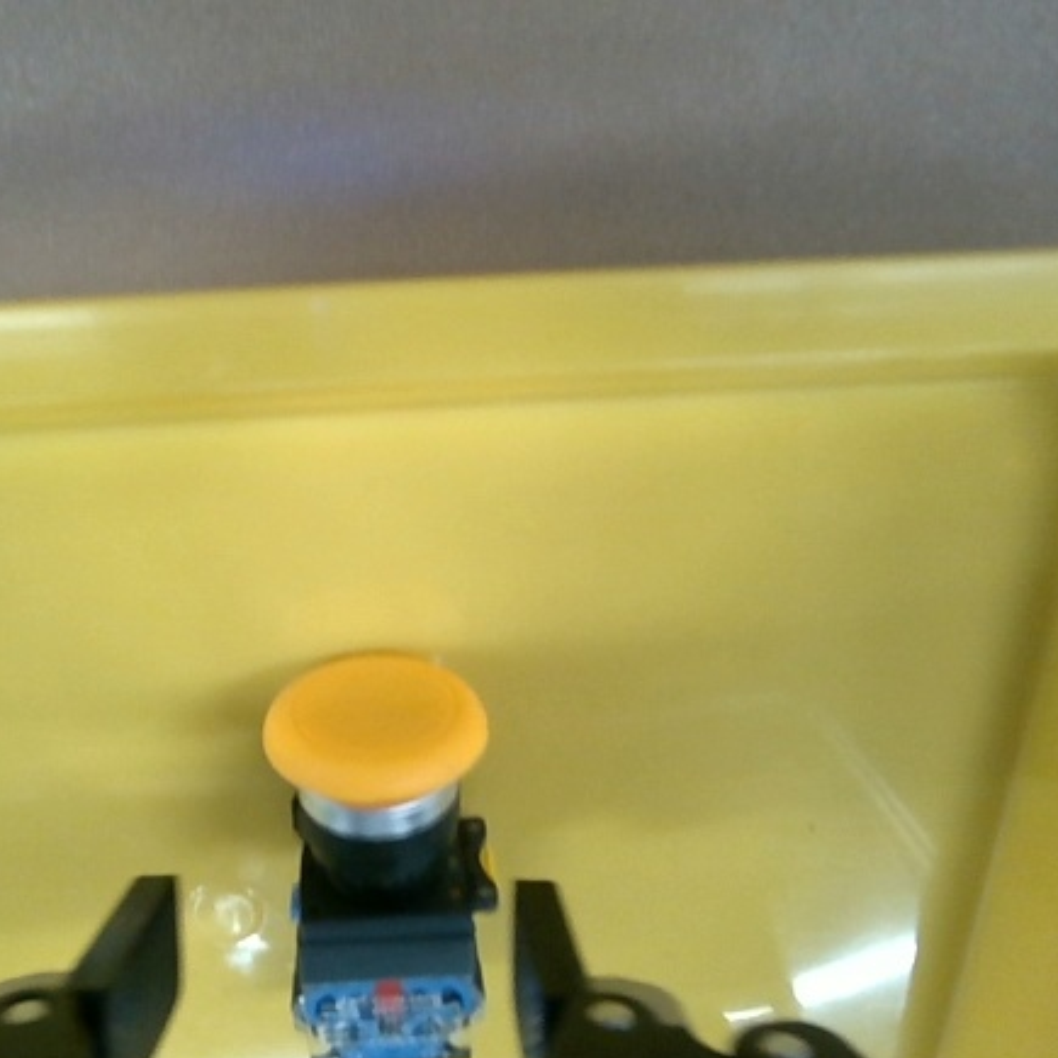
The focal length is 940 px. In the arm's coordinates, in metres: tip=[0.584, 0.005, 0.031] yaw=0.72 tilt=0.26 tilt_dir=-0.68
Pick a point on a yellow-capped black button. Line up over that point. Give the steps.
Yellow-capped black button: at (380, 840)
Where the gripper would land: (352, 912)
Gap right in the picture ≈ 0.005 m
Gap up in the picture ≈ 0.017 m
Picture right, in the arm's axes = (cos(yaw), sin(yaw)) = (cos(0.72), sin(0.72)) = (0.752, 0.659)
Picture up, in the arm's axes = (-sin(yaw), cos(yaw)) = (-0.659, 0.752)
Move = gap right × picture right + gap up × picture up = 0.005 × (0.752, 0.659) + 0.017 × (-0.659, 0.752) = (-0.007, 0.016) m
Target = tip + move = (0.584, 0.005) + (-0.007, 0.016) = (0.577, 0.021) m
Length of the move = √((-0.007)² + 0.016²) = 0.017 m
Lined up already (within 0.02 m)? 0.017 < 0.02, so yes
